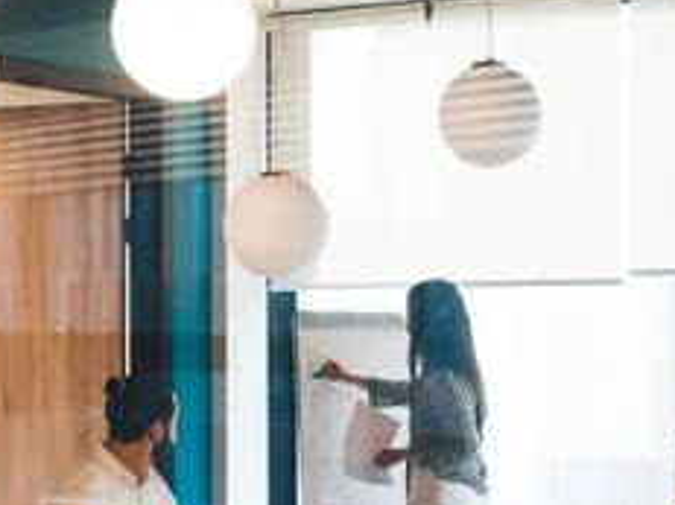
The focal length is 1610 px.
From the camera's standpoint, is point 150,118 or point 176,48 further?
point 150,118

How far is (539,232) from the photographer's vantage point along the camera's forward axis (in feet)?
17.1

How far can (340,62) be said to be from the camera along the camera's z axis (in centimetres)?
615

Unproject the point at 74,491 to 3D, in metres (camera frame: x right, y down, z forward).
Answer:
(-0.65, 0.60, 4.00)

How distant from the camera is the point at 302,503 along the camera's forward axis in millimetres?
5863

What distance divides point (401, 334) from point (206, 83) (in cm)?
248

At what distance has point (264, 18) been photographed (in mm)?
6155

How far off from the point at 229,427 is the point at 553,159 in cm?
184

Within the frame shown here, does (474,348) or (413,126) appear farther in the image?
(413,126)

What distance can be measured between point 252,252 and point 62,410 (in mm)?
2797

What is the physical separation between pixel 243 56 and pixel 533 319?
2375 mm

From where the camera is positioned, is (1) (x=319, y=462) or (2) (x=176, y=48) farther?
(1) (x=319, y=462)

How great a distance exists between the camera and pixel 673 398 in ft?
14.9

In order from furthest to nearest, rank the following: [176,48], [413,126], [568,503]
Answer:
1. [413,126]
2. [568,503]
3. [176,48]

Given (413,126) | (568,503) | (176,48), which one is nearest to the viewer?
(176,48)

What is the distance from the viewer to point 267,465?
6.18 m

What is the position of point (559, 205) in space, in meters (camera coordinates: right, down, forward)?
(0.72, -0.15, 5.24)

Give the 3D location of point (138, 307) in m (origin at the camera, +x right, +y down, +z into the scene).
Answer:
(-0.79, 0.22, 6.41)

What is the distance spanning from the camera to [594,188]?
17.0 ft

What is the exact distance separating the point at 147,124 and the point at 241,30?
12.1 feet

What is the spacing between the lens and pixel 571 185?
522 centimetres

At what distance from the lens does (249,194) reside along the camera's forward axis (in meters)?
3.53

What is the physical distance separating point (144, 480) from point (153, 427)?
0.47 ft
